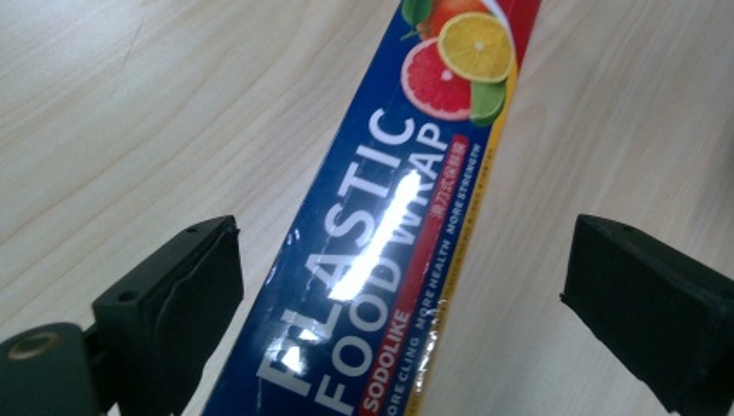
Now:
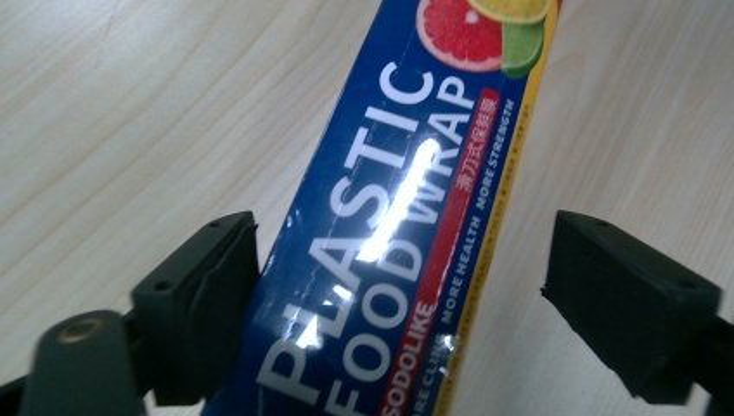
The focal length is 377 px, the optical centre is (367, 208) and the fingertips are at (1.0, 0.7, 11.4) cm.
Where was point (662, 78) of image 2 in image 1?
[610, 129]
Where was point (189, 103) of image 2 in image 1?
[195, 132]
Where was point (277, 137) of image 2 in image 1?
[275, 165]
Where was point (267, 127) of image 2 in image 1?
[266, 156]
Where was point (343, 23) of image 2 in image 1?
[338, 68]
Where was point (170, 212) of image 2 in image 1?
[173, 229]
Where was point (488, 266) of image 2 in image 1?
[456, 282]
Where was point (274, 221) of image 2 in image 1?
[273, 237]
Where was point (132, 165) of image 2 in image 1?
[139, 186]
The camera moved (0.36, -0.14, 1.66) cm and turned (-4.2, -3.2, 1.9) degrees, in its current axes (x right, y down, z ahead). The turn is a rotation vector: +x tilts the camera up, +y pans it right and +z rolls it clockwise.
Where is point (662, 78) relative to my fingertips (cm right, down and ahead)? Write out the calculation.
In image 1: (610, 129)
Lens distortion: small
With the camera's turn undone = (610, 129) rotated by (4.2, 3.2, -1.9) degrees = (643, 87)
Disparity in x = 643 − 662 = -19 px
Pixels from centre = 643 − 367 = 276 px
Depth = (focal length × move right − pixels from centre × move ahead) ÷ disparity = (377 × 0.36 − 276 × 1.66) ÷ (-19) = (135.72 − 458.16) ÷ (-19) = -322.44 ÷ (-19) = 17.0 cm
Right of the camera ≈ 13.5 cm
Down from the camera ≈ -5.9 cm
From the fingertips = (right, down, depth) − fingertips = (13.5, -5.9, 17.0) − (1.0, 0.7, 11.4) = (12.5, -6.6, 5.6) cm
Between the fingers? no
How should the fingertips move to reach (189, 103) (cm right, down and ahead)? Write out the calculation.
In image 1: (195, 132)
Lens distortion: small
With the camera's turn undone = (195, 132) rotated by (4.2, 3.2, -1.9) degrees = (214, 110)
Disparity in x = 214 − 189 = 25 px
Pixels from centre = 214 − 367 = -153 px
Depth = (focal length × move right − pixels from centre × move ahead) ÷ disparity = (377 × 0.36 − (-153) × 1.66) ÷ 25 = (135.72 − (-253.98)) ÷ 25 = 389.7 ÷ 25 = 15.6 cm
Right of the camera = (x − centre x) × depth ÷ focal length = (189 − 367) × 15.6 ÷ 377 = -7.4 cm
Down from the camera = (y − centre y) × depth ÷ focal length = (103 − 208) × 15.6 ÷ 377 = -4.3 cm
From the fingertips = (right, down, depth) − fingertips = (-7.4, -4.3, 15.6) − (1.0, 0.7, 11.4) = (-8.4, -5.0, 4.2) cm
Between the fingers? no
